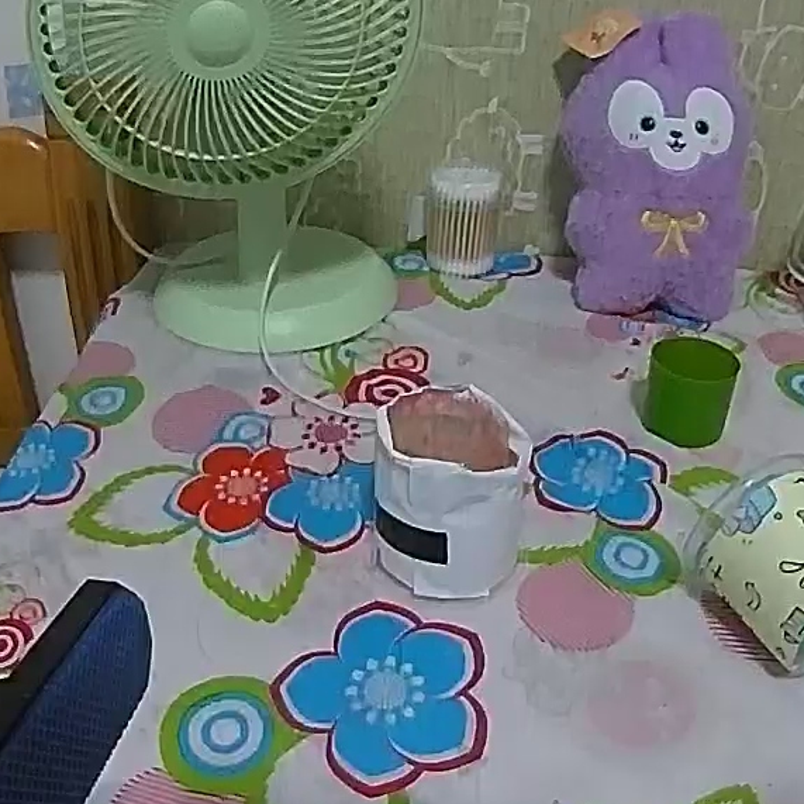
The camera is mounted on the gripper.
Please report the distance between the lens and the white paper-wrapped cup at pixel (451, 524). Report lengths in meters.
0.354 meters
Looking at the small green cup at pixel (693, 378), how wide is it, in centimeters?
5.0 centimeters
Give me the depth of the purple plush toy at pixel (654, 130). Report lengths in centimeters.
58.6 centimeters
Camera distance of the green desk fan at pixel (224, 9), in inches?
15.5 inches
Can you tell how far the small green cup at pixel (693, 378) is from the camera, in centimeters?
46.9 centimeters
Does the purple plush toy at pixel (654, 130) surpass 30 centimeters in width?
nope
